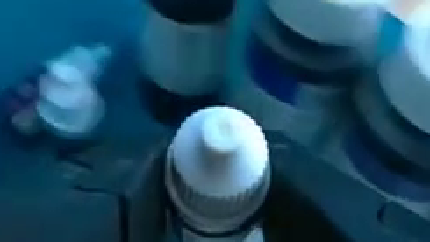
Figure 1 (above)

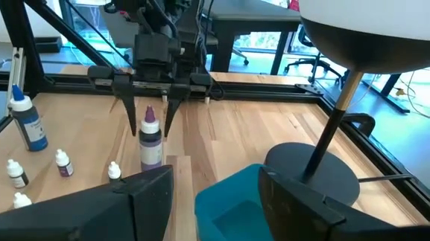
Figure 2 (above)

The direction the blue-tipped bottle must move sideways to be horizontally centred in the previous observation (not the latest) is left.
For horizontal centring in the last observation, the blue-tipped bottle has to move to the right.
